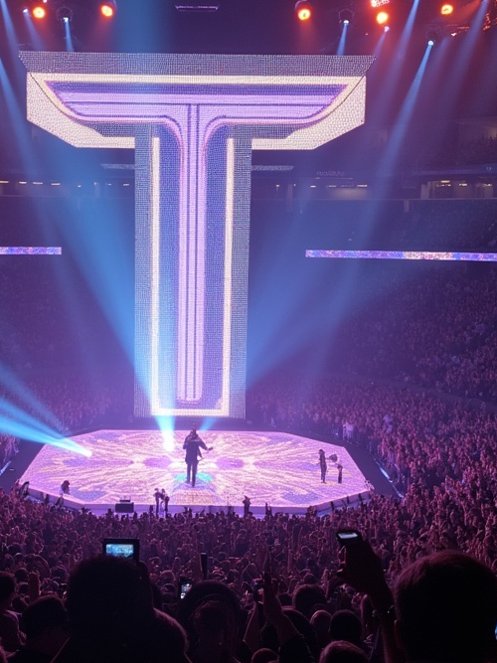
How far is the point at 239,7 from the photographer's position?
931 inches

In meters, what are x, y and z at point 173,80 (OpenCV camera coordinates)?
(-2.08, -6.96, 20.62)

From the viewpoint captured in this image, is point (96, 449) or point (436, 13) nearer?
point (436, 13)

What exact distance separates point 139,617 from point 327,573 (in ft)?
23.3

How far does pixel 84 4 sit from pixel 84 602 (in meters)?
22.7

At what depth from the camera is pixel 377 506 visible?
15773mm

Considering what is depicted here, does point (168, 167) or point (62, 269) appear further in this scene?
point (62, 269)

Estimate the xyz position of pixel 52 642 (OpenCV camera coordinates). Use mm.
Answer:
(-1157, 1833, 4393)

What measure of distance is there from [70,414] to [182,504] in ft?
28.2

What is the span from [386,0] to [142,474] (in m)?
13.7

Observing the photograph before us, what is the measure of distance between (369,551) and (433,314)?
31159 millimetres

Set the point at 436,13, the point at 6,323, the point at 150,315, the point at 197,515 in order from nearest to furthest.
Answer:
the point at 197,515 < the point at 436,13 < the point at 150,315 < the point at 6,323

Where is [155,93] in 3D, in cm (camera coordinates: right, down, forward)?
(-260, -663, 2078)

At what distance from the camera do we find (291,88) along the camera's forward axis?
68.1 ft

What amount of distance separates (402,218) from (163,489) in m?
24.6

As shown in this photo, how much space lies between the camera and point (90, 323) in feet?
119

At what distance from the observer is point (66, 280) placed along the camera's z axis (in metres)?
37.6

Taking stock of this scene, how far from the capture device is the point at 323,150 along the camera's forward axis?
41.0 m

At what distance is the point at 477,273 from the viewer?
3485 cm

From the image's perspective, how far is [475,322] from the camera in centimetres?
3128

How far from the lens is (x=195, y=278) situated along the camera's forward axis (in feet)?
73.3

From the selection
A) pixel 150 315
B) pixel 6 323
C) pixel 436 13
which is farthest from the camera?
pixel 6 323

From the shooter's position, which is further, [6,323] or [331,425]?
[6,323]
